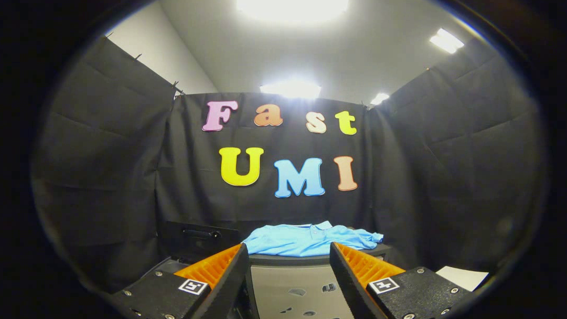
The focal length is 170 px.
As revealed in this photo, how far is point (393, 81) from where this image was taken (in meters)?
2.286

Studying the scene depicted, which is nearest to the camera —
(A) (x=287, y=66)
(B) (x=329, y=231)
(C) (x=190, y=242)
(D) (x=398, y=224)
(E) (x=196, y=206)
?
(B) (x=329, y=231)

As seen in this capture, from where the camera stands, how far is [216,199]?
108.7 centimetres

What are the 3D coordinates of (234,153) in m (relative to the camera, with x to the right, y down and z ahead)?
(-0.356, -0.050, 1.222)

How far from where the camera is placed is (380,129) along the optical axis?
1.168 m

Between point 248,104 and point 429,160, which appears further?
point 248,104

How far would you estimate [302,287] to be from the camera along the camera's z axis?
323 mm

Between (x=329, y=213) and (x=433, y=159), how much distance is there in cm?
80.4

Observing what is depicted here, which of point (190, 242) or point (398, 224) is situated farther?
point (398, 224)

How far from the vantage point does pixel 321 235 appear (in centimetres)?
46.8

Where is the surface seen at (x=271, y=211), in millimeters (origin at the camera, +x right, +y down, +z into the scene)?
(-82, 405, 1119)

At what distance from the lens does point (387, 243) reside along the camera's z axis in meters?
0.833

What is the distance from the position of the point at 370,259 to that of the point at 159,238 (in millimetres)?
1292

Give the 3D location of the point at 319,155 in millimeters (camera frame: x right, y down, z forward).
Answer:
(261, -35, 1246)

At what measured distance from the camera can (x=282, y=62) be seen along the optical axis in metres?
2.243

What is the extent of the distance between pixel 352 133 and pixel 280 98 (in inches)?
27.73

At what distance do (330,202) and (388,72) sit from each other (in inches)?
105.00

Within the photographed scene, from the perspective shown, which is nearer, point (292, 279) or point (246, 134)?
point (292, 279)

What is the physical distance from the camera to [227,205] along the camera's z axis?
1.090 metres

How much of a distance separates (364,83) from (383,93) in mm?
559

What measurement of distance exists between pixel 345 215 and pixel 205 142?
1199 mm

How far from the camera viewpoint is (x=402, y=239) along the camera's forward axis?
29.78 inches

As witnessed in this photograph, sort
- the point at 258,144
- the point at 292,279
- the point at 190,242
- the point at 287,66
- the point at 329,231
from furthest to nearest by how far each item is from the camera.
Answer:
1. the point at 287,66
2. the point at 258,144
3. the point at 190,242
4. the point at 329,231
5. the point at 292,279
